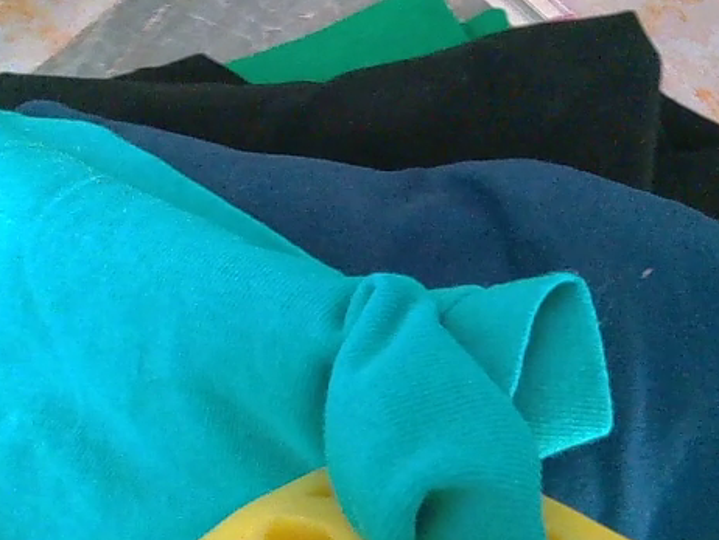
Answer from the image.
Q1. So how far away from us is the teal t-shirt located at (x=100, y=366) in this picture? In m, please.
A1. 0.129 metres.

Q2. please estimate depth for pixel (x=570, y=73)
In m, please.
A2. 0.153 metres.

Q3. Is the distance from the camera to pixel (x=374, y=89) smaller than the distance from the camera to pixel (x=430, y=8)? Reply YES or NO.
A3. YES.

Q4. Would you say pixel (x=109, y=167) or pixel (x=119, y=307) is farther from the camera?
A4. Pixel (x=109, y=167).

Q5. Estimate the true distance between pixel (x=119, y=307) and the teal t-shirt located at (x=100, y=366). In m, please.
A5. 0.015 metres.

Q6. If you stretched a string from pixel (x=581, y=58) straight to pixel (x=570, y=73), how long would it be? In m, please.
A6. 0.005 metres.

Q7. What is the direct line distance between pixel (x=109, y=167) and pixel (x=7, y=296)? In m, please.
A7. 0.036 metres.

Q8. Estimate depth: pixel (x=7, y=296). In m, please.
A8. 0.138 metres.

